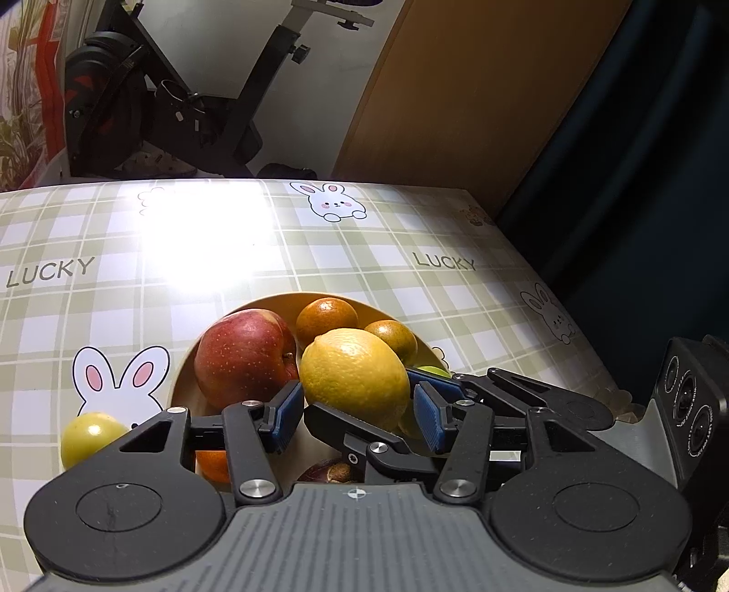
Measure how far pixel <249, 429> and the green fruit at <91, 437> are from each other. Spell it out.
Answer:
Four inches.
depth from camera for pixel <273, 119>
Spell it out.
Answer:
Forty-two inches.
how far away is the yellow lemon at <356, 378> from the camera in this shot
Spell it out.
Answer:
Six inches.
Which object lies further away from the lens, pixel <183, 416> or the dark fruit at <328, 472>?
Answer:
The dark fruit at <328, 472>.
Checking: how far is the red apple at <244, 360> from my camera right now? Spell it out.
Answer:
Six inches.
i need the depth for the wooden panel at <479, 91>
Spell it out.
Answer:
Seventeen inches.
